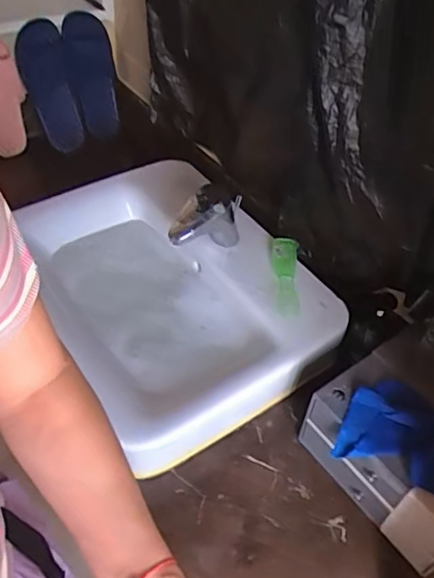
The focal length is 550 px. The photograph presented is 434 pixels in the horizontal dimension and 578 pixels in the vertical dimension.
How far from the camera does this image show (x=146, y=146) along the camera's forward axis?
1335 mm

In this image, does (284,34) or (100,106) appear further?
(100,106)

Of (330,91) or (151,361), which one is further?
(151,361)

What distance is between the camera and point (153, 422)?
0.76 m

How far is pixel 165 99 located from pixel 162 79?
47mm

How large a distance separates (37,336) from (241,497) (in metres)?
0.48

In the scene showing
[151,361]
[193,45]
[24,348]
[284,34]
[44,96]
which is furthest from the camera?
[44,96]

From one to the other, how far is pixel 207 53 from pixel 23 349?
753mm

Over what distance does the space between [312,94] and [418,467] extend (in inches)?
20.32

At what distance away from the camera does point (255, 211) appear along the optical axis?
1.09 metres

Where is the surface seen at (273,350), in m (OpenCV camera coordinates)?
(0.085, 0.093, 0.833)

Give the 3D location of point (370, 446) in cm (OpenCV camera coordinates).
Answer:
(19.6, 20.2, 70.1)

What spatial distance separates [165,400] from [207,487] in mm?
137

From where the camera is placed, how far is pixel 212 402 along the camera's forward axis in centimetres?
76.4

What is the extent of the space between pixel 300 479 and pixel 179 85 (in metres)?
0.77

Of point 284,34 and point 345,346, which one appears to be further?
point 345,346

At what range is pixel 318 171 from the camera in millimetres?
857

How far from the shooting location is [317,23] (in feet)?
2.30

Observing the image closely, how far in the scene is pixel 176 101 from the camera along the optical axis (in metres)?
1.15

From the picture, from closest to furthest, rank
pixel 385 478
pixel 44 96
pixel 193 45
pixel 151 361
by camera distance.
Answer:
pixel 385 478, pixel 151 361, pixel 193 45, pixel 44 96

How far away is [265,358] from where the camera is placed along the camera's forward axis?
0.82 meters

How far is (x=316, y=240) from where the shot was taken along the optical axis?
97.0cm

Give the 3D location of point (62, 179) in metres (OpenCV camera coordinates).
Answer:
(-0.365, -0.258, 1.313)
